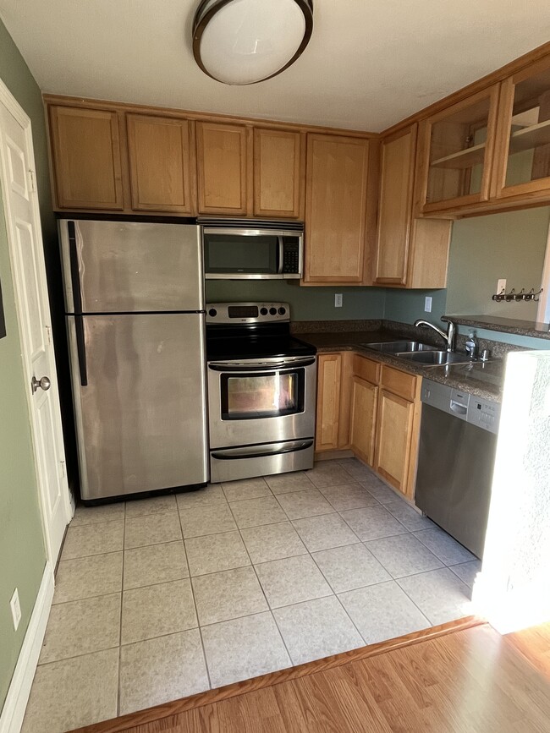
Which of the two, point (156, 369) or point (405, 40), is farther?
point (156, 369)

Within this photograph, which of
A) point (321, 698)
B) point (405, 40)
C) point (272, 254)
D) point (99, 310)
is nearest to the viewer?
point (321, 698)

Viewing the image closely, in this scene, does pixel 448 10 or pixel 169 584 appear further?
pixel 169 584

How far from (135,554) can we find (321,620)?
39.2 inches

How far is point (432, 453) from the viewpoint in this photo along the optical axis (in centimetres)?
236

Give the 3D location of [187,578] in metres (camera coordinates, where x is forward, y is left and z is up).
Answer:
(2.03, 0.41, -0.99)

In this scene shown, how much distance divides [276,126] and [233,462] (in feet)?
7.49

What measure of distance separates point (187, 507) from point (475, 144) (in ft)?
8.64

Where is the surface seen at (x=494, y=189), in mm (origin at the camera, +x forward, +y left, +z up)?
(2209, -1117, 899)

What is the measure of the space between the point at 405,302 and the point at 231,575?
2390 millimetres

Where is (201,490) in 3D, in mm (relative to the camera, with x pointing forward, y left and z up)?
(2861, 482, -819)

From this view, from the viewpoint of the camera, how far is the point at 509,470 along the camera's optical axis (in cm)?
170

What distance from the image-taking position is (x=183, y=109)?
2713 millimetres

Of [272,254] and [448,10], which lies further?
[272,254]

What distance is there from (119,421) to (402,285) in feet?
6.78

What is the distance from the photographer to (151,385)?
8.41ft

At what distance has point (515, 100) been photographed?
6.88 feet

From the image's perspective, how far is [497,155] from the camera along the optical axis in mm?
2178

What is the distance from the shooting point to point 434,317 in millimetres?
3111

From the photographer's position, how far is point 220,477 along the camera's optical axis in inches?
115

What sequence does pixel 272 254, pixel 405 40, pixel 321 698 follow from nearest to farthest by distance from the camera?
pixel 321 698, pixel 405 40, pixel 272 254

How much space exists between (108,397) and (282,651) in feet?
5.21

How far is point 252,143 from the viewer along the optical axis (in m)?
2.91
